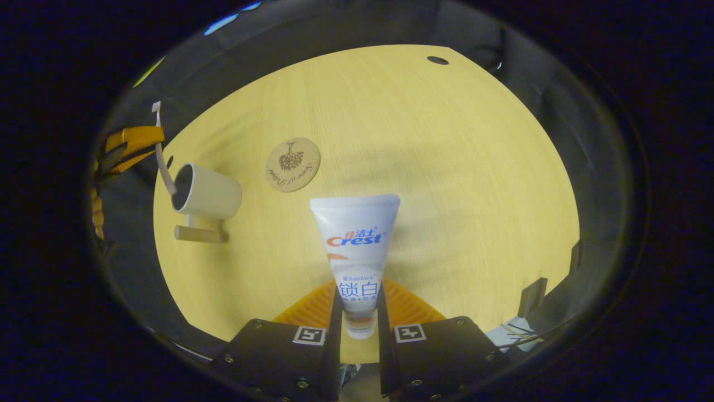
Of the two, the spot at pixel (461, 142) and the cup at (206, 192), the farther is the spot at pixel (461, 142).
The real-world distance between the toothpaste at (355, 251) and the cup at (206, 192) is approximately 0.23 m.
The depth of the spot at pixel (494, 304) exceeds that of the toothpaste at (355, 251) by 0.10 m.
